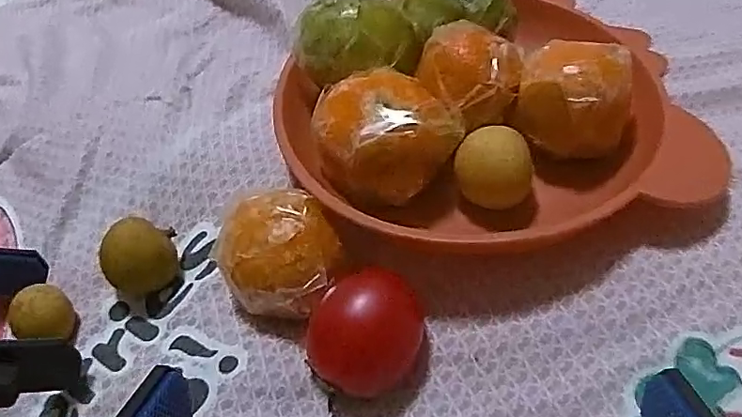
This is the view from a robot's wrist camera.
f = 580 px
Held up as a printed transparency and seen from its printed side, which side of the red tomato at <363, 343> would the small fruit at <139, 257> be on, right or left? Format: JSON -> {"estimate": "left"}
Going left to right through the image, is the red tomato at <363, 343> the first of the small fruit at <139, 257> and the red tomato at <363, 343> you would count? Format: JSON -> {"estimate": "no"}
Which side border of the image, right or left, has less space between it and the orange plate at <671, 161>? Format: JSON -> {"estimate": "right"}
